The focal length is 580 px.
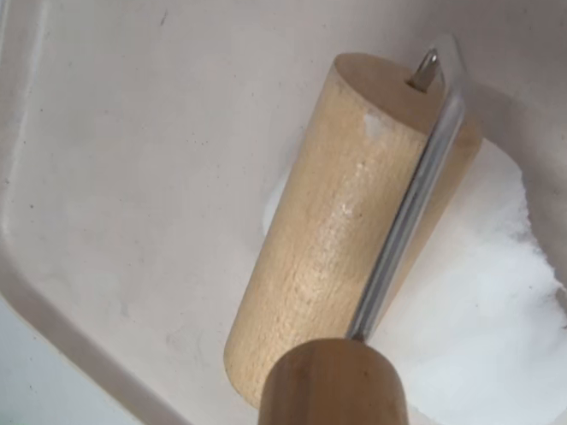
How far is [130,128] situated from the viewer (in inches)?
8.87

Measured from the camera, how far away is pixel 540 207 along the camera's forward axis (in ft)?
0.56

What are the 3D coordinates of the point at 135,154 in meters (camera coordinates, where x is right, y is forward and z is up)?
(-0.057, 0.227, 0.019)

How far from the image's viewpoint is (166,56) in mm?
210

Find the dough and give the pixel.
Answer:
(495, 322)

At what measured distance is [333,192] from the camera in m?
0.14

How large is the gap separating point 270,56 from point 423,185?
0.09 m

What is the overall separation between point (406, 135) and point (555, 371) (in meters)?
0.09

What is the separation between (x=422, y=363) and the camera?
16.7cm

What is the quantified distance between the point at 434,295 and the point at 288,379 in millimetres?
75

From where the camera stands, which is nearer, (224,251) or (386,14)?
(386,14)

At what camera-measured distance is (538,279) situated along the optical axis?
156 millimetres

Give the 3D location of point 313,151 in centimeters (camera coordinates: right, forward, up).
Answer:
(0.7, 14.0, 1.2)

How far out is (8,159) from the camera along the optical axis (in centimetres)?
25.8

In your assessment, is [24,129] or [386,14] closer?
[386,14]

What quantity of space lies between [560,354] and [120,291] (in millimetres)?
176

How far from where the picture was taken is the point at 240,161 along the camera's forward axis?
8.22 inches
